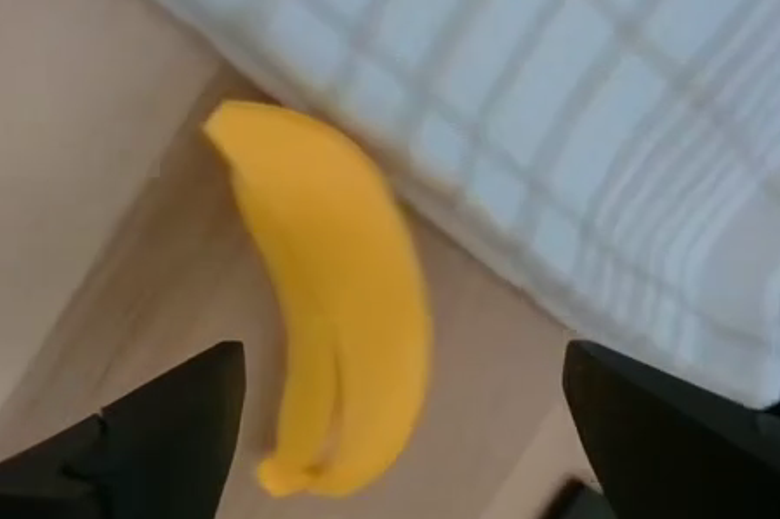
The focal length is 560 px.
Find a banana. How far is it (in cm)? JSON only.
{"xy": [317, 207], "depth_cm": 11.6}
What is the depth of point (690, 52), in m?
0.14
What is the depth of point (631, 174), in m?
0.15
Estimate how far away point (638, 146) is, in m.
0.15
